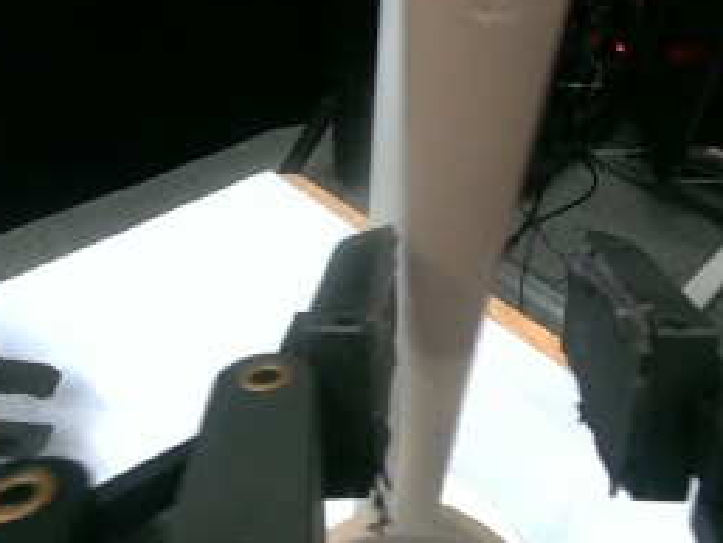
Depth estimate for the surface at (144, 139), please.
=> Roughly 1406mm
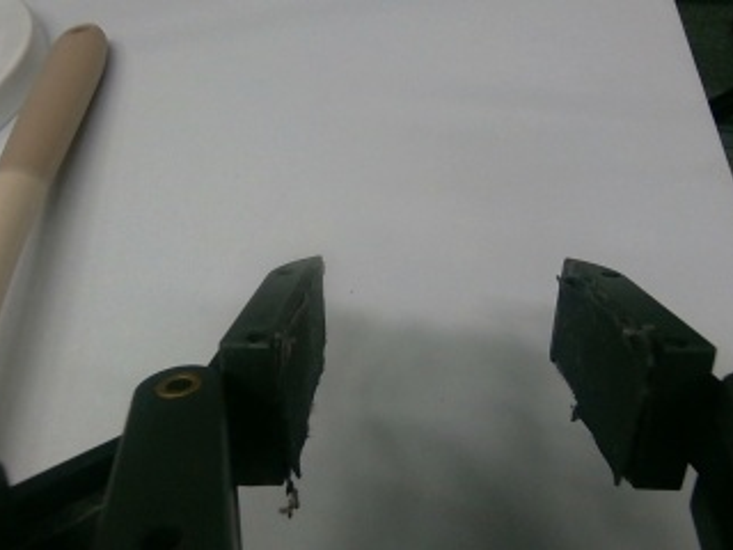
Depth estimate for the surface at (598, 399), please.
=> Roughly 79mm
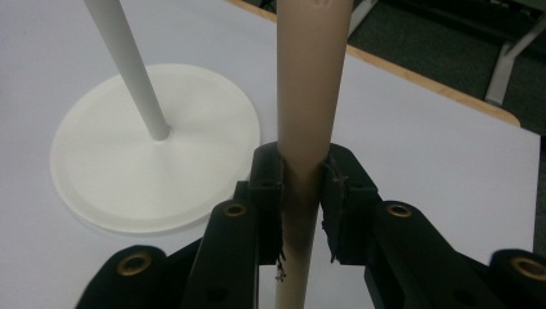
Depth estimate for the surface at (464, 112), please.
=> Roughly 351mm
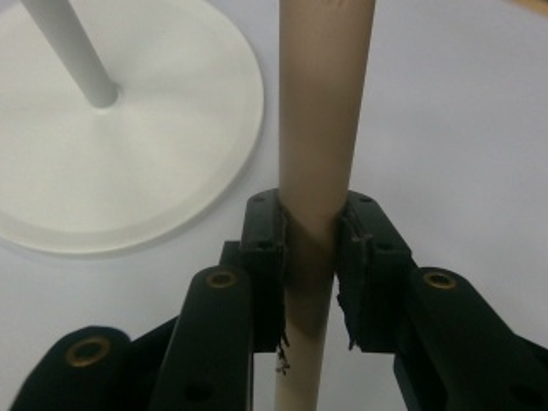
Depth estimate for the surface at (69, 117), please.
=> Roughly 236mm
